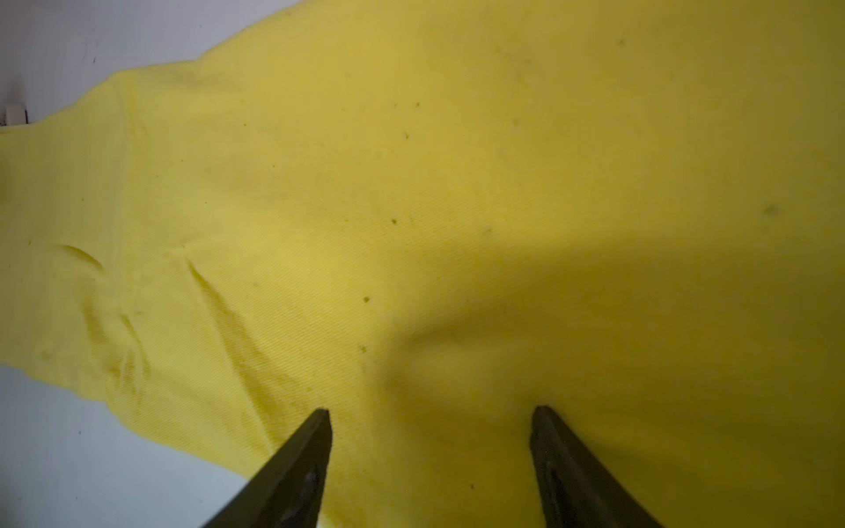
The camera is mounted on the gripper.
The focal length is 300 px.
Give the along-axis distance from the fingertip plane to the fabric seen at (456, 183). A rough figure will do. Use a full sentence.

Projected onto the approach axis, the distance from the fingertips to the fabric seen at (456, 183) comes to 48 millimeters.

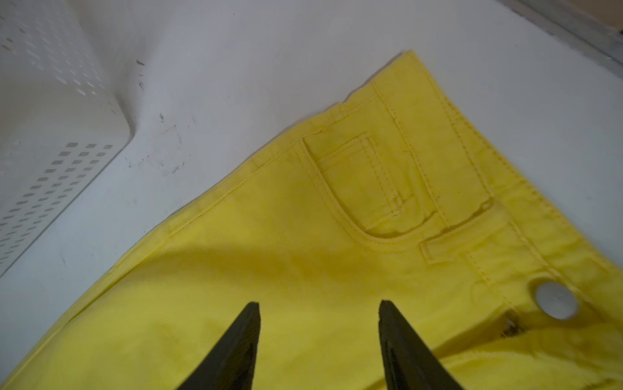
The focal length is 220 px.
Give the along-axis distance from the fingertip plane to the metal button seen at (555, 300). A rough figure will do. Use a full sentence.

Projected onto the approach axis, the distance from the fingertips to the metal button seen at (555, 300) comes to 28 millimeters.

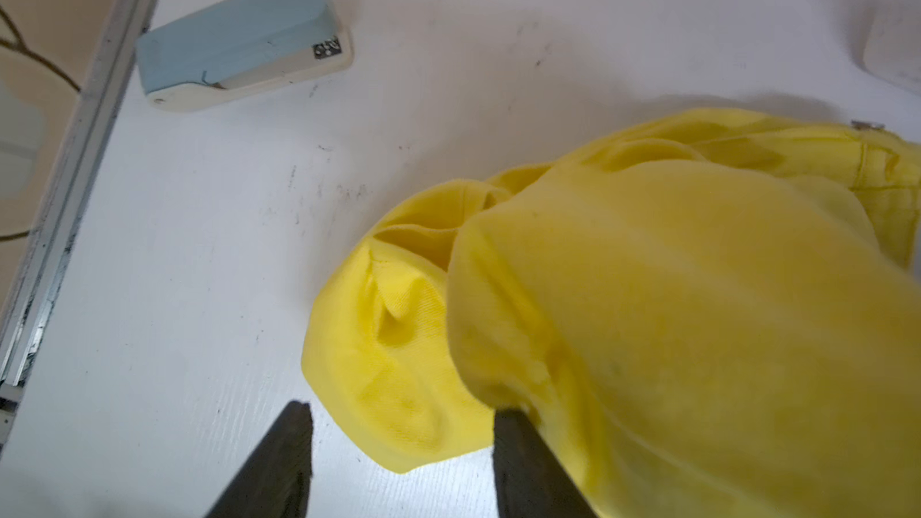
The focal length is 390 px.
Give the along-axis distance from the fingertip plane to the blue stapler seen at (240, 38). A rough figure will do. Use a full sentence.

Projected onto the approach axis, the distance from the fingertips to the blue stapler seen at (240, 38) comes to 208 millimeters.

